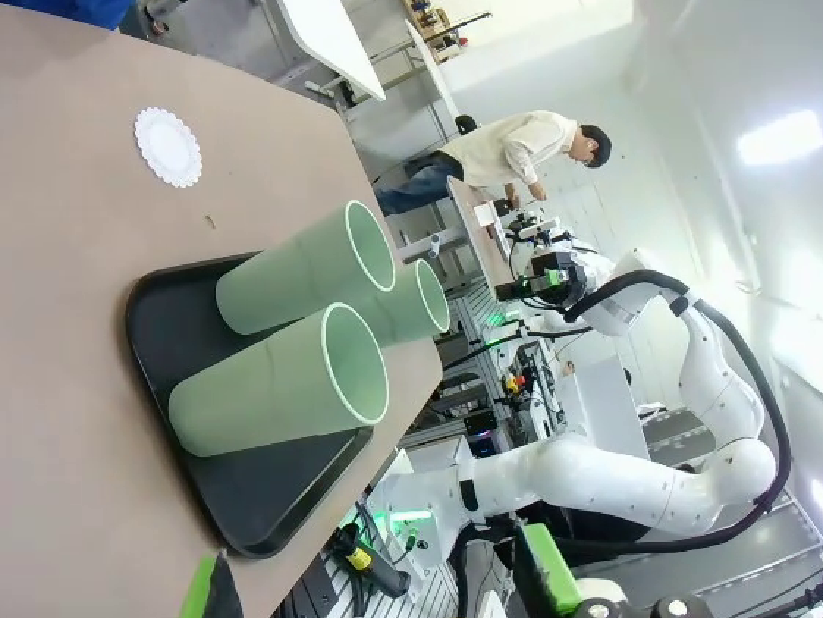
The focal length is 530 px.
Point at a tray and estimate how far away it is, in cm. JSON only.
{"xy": [255, 493], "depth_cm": 44.1}
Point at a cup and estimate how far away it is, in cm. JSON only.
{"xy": [336, 260], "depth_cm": 41.8}
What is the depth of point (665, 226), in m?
3.85
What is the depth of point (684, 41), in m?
3.01
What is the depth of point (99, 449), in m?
0.32
